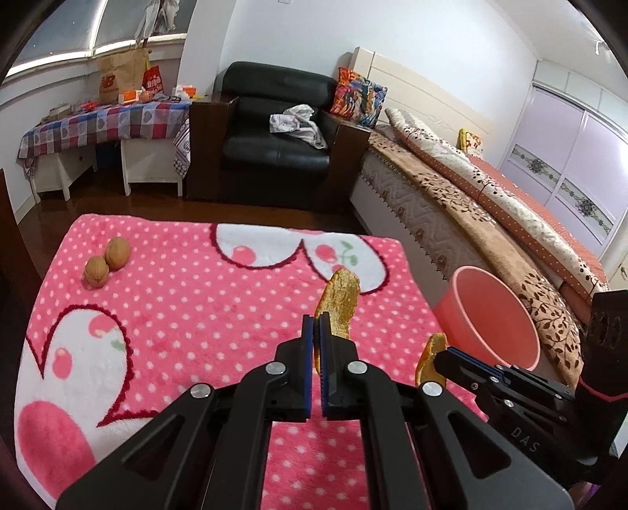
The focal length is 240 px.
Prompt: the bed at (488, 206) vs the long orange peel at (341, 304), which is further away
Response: the bed

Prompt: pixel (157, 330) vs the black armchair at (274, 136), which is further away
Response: the black armchair at (274, 136)

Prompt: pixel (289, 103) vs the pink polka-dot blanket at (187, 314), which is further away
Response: pixel (289, 103)

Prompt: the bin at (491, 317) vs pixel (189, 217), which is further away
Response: pixel (189, 217)

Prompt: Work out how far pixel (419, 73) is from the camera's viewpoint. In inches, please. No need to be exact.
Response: 55in

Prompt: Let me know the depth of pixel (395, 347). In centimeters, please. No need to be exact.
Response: 25cm

